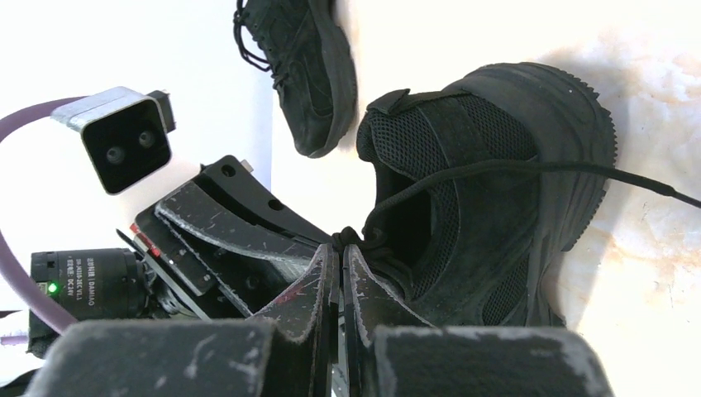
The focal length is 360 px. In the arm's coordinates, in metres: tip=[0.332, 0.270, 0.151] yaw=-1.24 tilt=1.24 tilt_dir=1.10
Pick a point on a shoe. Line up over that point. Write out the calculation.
Shoe: pixel (298, 35)
Spot straight below the gripper: (409, 241)
Offset right in the picture ≈ -0.251 m
Offset up in the picture ≈ 0.169 m
Picture right, in the arm's axes = (cos(yaw), sin(yaw)) = (cos(-1.24), sin(-1.24)) = (0.325, -0.946)
Picture up, in the arm's axes = (-sin(yaw), cos(yaw)) = (0.946, 0.325)
Move = offset right * picture right + offset up * picture up = -0.251 * (0.325, -0.946) + 0.169 * (0.946, 0.325) = (0.078, 0.292) m
Target = tip + move = (0.332, 0.270) + (0.078, 0.292) = (0.410, 0.562) m
Length of the move = sqrt(0.078^2 + 0.292^2) = 0.302 m
Lined up to begin with (within 0.02 m)? 0.302 >= 0.02, so no
